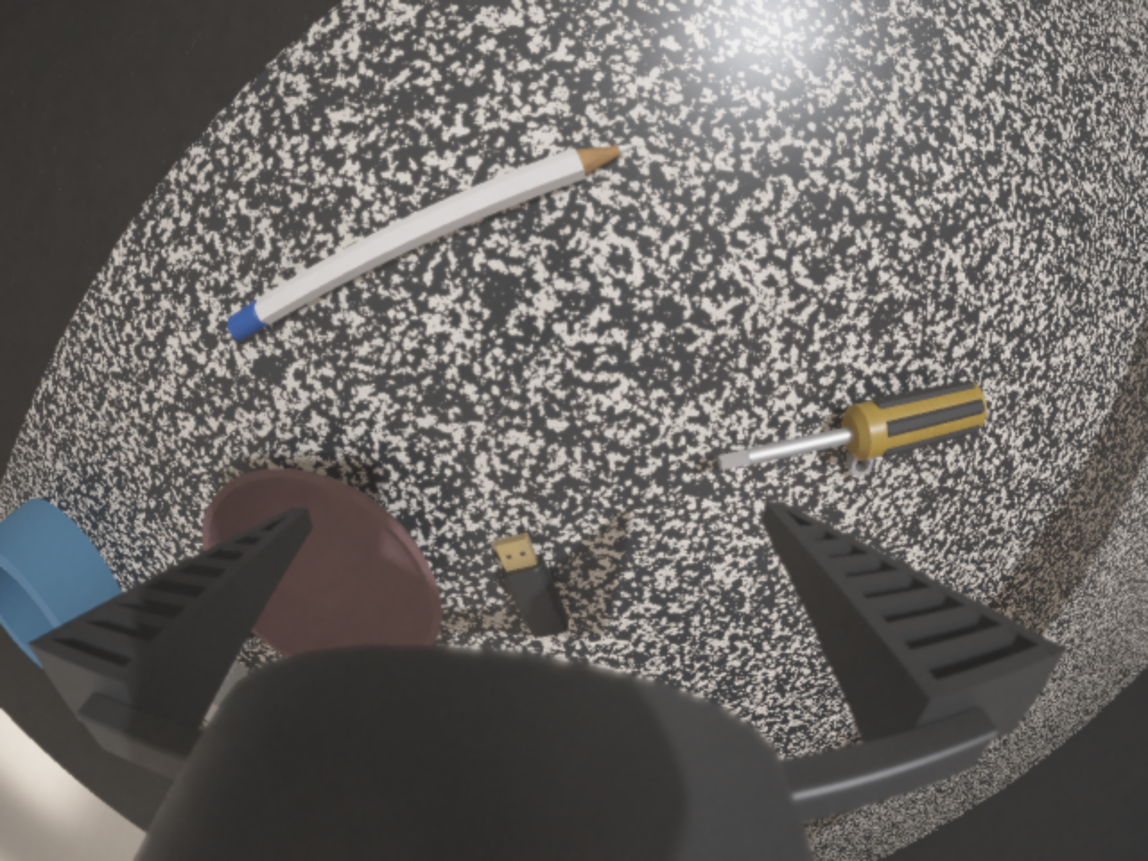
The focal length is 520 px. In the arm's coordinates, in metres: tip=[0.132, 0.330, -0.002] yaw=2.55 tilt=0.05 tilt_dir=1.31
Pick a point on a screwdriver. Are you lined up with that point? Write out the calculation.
Screwdriver: at (887, 426)
Where the gripper would land: (538, 422)
Offset right in the picture ≈ 0.116 m
Offset up in the picture ≈ 0.005 m
Picture right, in the arm's axes = (cos(yaw), sin(yaw)) = (cos(2.55), sin(2.55)) = (-0.830, 0.558)
Picture up, in the arm's axes = (-sin(yaw), cos(yaw)) = (-0.558, -0.830)
Move = offset right × picture right + offset up × picture up = 0.116 × (-0.830, 0.558) + 0.005 × (-0.558, -0.830) = (-0.099, 0.061) m
Goal = tip + move = (0.132, 0.330) + (-0.099, 0.061) = (0.033, 0.391) m
Distance to move = √((-0.099)² + 0.061²) = 0.116 m
Lined up (within 0.02 m)? 0.116 ≥ 0.02, so no
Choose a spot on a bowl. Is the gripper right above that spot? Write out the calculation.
Bowl: at (334, 565)
Where the gripper would land: (538, 422)
Offset right in the picture ≈ -0.085 m
Offset up in the picture ≈ -0.057 m
Picture right, in the arm's axes = (cos(yaw), sin(yaw)) = (cos(2.55), sin(2.55)) = (-0.830, 0.558)
Picture up, in the arm's axes = (-sin(yaw), cos(yaw)) = (-0.558, -0.830)
Move = offset right × picture right + offset up × picture up = -0.085 × (-0.830, 0.558) + (-0.057) × (-0.558, -0.830) = (0.102, 0.000) m
Goal = tip + move = (0.132, 0.330) + (0.102, 0.000) = (0.234, 0.330) m
Distance to move = √(0.102² + 0.000²) = 0.102 m
Lined up (within 0.02 m)? 0.102 ≥ 0.02, so no
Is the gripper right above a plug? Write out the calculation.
Plug: at (531, 587)
Where the gripper would land: (538, 422)
Offset right in the picture ≈ -0.005 m
Offset up in the picture ≈ -0.060 m
Picture right, in the arm's axes = (cos(yaw), sin(yaw)) = (cos(2.55), sin(2.55)) = (-0.830, 0.558)
Picture up, in the arm's axes = (-sin(yaw), cos(yaw)) = (-0.558, -0.830)
Move = offset right × picture right + offset up × picture up = -0.005 × (-0.830, 0.558) + (-0.060) × (-0.558, -0.830) = (0.038, 0.047) m
Goal = tip + move = (0.132, 0.330) + (0.038, 0.047) = (0.170, 0.377) m
Distance to move = √(0.038² + 0.047²) = 0.060 m
Lined up (within 0.02 m)? 0.060 ≥ 0.02, so no
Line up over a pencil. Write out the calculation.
Pencil: at (420, 232)
Where the gripper would land: (538, 422)
Offset right in the picture ≈ -0.032 m
Offset up in the picture ≈ 0.063 m
Picture right, in the arm's axes = (cos(yaw), sin(yaw)) = (cos(2.55), sin(2.55)) = (-0.830, 0.558)
Picture up, in the arm's axes = (-sin(yaw), cos(yaw)) = (-0.558, -0.830)
Move = offset right × picture right + offset up × picture up = -0.032 × (-0.830, 0.558) + 0.063 × (-0.558, -0.830) = (-0.009, -0.070) m
Goal = tip + move = (0.132, 0.330) + (-0.009, -0.070) = (0.123, 0.260) m
Distance to move = √((-0.009)² + (-0.070)²) = 0.071 m
Already lined up (within 0.02 m)? 0.071 ≥ 0.02, so no
